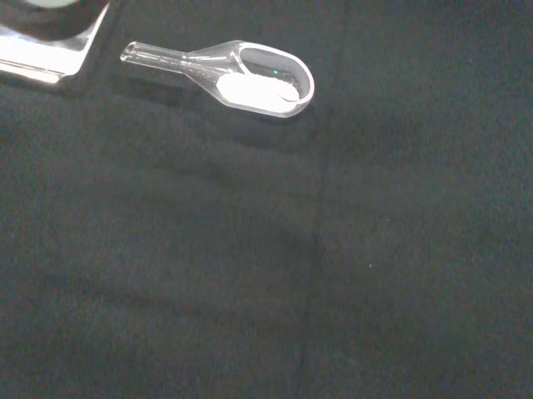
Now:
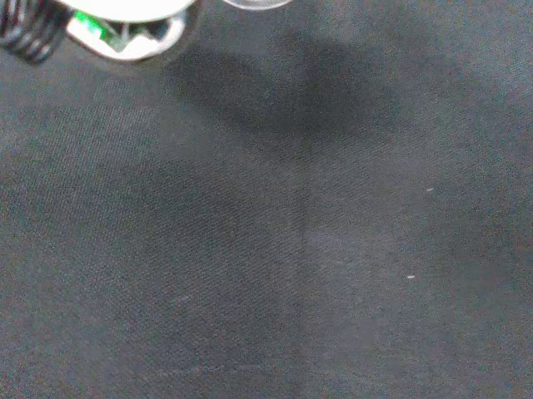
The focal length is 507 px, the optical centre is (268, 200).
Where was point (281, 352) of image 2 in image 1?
[303, 290]
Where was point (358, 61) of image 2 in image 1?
[358, 137]
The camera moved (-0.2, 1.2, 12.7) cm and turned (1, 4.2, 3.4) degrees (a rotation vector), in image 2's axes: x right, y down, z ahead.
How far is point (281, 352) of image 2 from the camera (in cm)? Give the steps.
Same point in image 1: (303, 290)
Lens distortion: small
Corrected for the turn = (303, 290) rotated by (-1, -4.2, -3.4) degrees = (271, 298)
Shift in y = 298 − 352 = -54 px
Pixels from centre = 298 − 200 = 98 px
Depth = (focal length × move down − pixels from centre × move ahead) / shift = (507 × 1.2 − 98 × 12.7) / (-54) = (608.4 − 1244.6) / (-54) = -636.2 / (-54) = 11.8 cm
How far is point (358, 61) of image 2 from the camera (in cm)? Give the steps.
Same point in image 1: (358, 137)
Lens distortion: small
Corrected for the turn = (358, 137) rotated by (-1, -4.2, -3.4) degrees = (316, 142)
Shift in y = 142 − 61 = 81 px
Pixels from centre = 142 − 200 = -58 px
Depth = (focal length × move down − pixels from centre × move ahead) / shift = (507 × 1.2 − (-58) × 12.7) / 81 = (608.4 − (-736.6)) / 81 = 1345 / 81 = 16.6 cm
